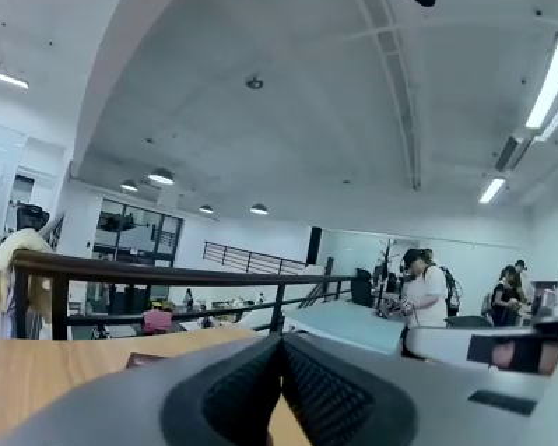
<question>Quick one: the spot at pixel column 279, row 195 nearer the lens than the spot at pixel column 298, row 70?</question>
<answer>nope</answer>
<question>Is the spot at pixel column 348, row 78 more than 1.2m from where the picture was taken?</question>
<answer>yep</answer>
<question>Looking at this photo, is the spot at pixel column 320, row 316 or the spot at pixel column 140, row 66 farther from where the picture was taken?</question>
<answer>the spot at pixel column 140, row 66</answer>
